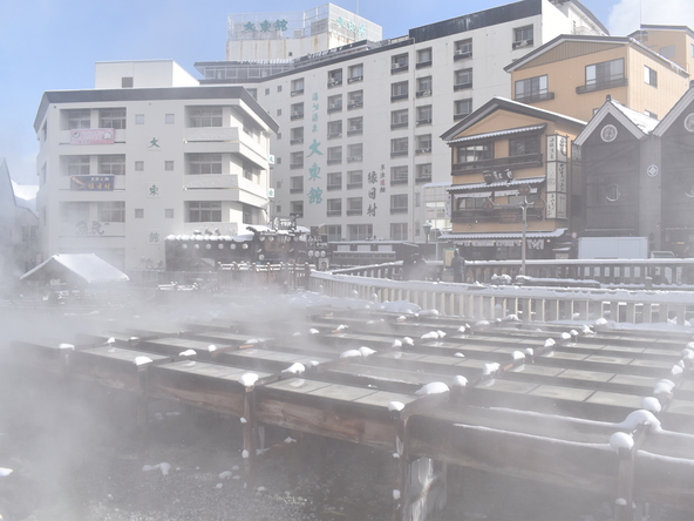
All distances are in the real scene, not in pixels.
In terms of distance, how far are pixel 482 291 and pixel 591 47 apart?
25.1m

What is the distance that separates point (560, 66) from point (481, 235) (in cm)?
1077

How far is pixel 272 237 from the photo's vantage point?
30905 mm

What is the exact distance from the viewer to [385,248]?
118 feet

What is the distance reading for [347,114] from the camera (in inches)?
1780

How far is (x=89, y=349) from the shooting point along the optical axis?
222 inches

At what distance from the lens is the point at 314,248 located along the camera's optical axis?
33.0 meters

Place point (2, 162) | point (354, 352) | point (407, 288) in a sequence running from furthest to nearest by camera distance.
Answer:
point (2, 162) > point (407, 288) > point (354, 352)

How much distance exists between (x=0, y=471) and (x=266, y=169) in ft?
122

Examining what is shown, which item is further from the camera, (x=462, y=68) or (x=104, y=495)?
(x=462, y=68)

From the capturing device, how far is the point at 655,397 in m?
3.40

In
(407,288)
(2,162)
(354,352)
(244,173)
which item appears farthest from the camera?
(244,173)

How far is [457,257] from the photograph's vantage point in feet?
50.7

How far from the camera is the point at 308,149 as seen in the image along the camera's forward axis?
1869 inches

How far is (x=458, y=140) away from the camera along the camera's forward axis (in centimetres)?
3088

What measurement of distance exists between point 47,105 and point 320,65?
22.3 m

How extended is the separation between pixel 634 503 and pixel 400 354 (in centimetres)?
251

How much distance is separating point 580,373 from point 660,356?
1.15 meters

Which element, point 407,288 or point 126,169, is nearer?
point 407,288

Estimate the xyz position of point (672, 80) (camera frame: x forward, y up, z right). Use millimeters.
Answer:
(31199, 10804, 19531)

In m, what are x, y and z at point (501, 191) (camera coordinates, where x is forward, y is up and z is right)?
(28.96, 3.81, 8.57)

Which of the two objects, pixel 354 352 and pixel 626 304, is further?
pixel 626 304

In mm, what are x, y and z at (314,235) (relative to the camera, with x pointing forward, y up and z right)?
(34140, 1647, -2111)
